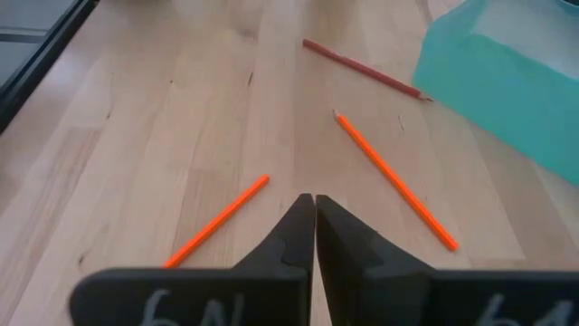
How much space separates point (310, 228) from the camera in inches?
3.03

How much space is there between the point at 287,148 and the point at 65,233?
0.646ft

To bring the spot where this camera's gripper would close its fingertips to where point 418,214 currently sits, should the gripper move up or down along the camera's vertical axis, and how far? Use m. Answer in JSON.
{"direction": "down", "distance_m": 0.026}

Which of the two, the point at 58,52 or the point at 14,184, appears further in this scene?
the point at 58,52

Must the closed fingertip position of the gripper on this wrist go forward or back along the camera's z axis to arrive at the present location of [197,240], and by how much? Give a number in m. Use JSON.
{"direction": "forward", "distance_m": 0.118}

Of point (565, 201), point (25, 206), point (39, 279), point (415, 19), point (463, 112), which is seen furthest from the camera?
point (415, 19)

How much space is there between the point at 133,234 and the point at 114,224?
20mm

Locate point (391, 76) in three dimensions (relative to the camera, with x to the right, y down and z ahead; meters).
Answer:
(0.124, -0.104, 0.356)

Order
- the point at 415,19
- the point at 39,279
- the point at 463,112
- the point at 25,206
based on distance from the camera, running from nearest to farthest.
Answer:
1. the point at 39,279
2. the point at 25,206
3. the point at 463,112
4. the point at 415,19

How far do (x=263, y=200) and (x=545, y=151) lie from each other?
0.893 feet

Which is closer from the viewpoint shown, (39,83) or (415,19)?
(39,83)

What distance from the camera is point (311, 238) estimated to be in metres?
0.07

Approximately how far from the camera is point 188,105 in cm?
31.5

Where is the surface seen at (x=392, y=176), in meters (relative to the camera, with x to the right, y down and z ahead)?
(0.093, 0.013, 0.267)

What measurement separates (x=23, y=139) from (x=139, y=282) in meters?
0.35

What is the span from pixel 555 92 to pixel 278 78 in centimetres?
26.1

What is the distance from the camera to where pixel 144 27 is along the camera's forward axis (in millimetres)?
395

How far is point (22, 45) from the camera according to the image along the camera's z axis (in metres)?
0.36

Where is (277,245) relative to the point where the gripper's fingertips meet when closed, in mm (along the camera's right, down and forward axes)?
(-13, 1, -42)

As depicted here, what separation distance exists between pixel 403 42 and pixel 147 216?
377 mm

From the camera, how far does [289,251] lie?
6.5 cm

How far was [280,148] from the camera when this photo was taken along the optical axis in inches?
11.28

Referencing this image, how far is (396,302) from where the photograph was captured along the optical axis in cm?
4.5

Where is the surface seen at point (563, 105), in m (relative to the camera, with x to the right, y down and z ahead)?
(0.231, -0.048, 0.246)

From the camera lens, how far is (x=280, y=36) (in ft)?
1.29

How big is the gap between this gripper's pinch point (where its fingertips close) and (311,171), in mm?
165
